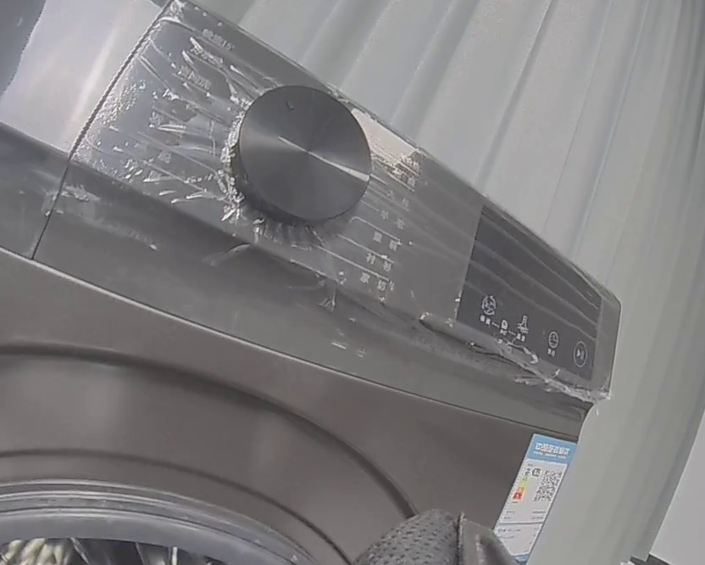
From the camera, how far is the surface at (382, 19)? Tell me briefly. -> Approximately 30.5 inches.
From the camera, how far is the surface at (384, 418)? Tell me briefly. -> Approximately 9.0 inches.
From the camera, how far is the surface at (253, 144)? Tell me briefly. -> Approximately 6.7 inches.
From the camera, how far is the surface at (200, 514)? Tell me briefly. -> Approximately 7.9 inches.
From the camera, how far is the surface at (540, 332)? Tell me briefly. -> Approximately 10.6 inches.
